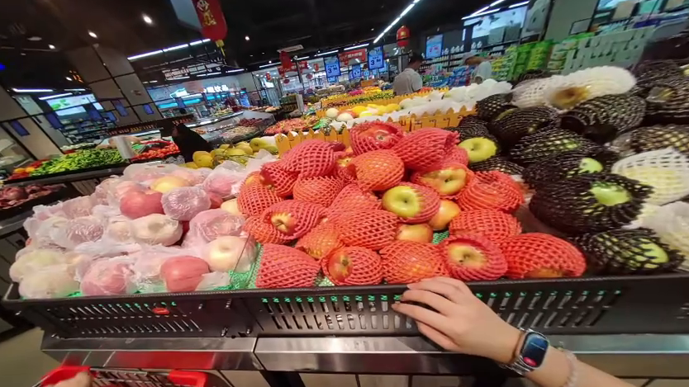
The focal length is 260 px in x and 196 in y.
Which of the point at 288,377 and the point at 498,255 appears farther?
the point at 288,377

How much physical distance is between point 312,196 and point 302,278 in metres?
0.170

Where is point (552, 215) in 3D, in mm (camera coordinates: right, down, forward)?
(256, 40, 371)

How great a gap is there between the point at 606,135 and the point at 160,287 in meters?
0.781

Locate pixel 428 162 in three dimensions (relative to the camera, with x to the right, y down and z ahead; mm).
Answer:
(115, -55, 402)

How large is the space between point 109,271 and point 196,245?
14.0 centimetres

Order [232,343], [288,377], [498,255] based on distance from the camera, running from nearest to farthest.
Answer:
[498,255]
[232,343]
[288,377]

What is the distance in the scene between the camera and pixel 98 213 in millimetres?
486

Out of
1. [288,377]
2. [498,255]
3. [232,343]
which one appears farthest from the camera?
[288,377]

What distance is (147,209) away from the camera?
43.7 centimetres

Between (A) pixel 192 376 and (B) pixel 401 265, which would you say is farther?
(A) pixel 192 376

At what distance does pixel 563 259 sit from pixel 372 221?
0.209 m

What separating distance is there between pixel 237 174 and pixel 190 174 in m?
0.136

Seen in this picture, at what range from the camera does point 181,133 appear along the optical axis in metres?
2.729

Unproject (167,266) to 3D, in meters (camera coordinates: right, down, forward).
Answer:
(-0.275, 0.150, 0.354)

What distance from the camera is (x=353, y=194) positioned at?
0.417 meters

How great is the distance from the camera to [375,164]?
39.0 cm

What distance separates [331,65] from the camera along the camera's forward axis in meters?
2.898

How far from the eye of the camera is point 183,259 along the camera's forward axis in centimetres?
37.0

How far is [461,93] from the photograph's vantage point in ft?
9.938

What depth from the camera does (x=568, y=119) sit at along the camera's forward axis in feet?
1.680

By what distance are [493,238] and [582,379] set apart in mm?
192
